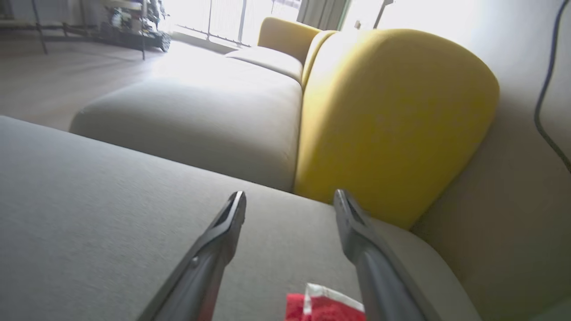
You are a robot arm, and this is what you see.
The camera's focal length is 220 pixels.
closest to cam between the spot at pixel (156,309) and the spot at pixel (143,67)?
the spot at pixel (156,309)

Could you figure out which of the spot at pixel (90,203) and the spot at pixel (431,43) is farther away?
the spot at pixel (431,43)

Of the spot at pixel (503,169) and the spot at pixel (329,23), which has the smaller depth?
the spot at pixel (503,169)

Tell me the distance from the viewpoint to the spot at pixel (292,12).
around 319.5 cm

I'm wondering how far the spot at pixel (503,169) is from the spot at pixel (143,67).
around 249.9 cm

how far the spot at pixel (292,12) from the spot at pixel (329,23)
around 60.0 cm

